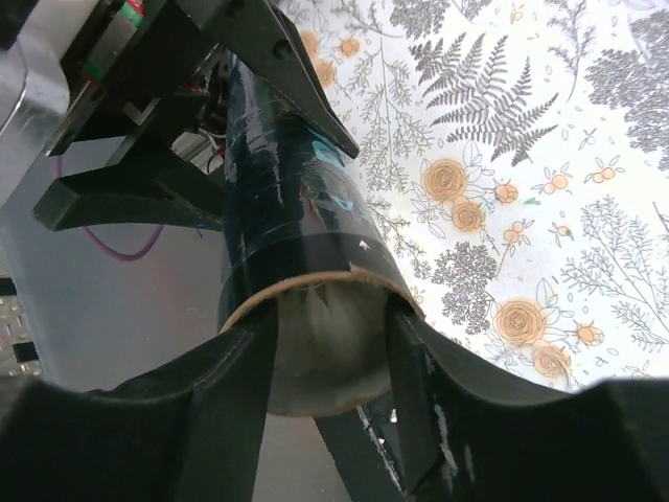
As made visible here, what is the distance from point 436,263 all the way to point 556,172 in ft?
0.430

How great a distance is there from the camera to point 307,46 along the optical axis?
44.5 cm

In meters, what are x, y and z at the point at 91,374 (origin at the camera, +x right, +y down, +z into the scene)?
(-0.340, 0.166, 0.568)

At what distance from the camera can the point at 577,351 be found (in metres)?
0.349

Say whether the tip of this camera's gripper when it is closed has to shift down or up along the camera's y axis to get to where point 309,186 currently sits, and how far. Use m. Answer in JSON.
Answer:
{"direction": "up", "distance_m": 0.044}

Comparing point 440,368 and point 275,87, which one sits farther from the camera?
point 275,87

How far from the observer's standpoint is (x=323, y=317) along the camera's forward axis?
156mm

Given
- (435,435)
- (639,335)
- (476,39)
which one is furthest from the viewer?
(476,39)

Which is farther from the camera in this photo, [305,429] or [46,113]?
[305,429]

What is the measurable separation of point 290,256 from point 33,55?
0.078m

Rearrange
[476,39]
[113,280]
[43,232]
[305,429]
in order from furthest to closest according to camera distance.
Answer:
[43,232] → [113,280] → [305,429] → [476,39]

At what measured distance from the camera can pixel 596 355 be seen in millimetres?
344

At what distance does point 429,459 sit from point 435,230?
0.326 m

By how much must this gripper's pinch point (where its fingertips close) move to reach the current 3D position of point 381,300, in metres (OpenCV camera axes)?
(0.018, -0.003, -0.005)

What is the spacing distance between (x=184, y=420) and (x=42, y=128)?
0.081 metres

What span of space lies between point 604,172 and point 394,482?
34.7cm

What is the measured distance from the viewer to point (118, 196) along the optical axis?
0.559 feet

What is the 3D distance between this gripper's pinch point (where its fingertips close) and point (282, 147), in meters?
0.075

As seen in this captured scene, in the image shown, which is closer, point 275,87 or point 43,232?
point 275,87

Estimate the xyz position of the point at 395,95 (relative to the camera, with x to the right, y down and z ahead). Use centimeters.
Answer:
(6.1, -16.0, 40.9)

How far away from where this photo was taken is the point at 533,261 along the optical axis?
14.27 inches

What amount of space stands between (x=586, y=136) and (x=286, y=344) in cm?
33.3

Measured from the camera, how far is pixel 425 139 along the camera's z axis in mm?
398

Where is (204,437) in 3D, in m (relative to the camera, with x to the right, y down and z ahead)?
(-0.022, 0.031, 0.069)

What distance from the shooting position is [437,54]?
0.394m

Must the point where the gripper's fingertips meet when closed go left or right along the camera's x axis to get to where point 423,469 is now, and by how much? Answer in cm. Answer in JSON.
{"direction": "right", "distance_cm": 2.1}

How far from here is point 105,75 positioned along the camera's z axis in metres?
0.137
